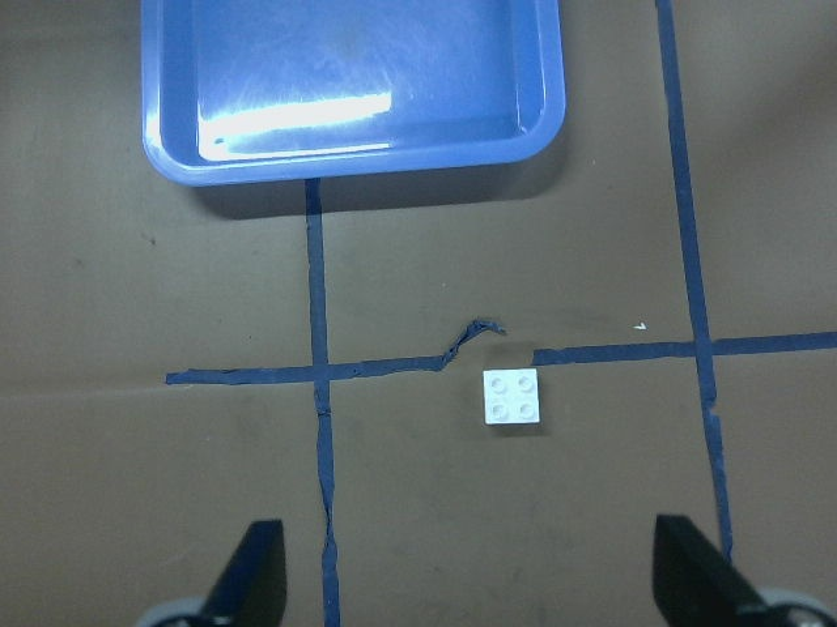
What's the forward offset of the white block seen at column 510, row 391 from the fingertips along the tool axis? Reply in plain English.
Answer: Measured along the approach axis, the fingertips are short of the white block seen at column 510, row 391 by 19.9 centimeters.
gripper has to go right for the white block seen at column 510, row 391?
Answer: Yes
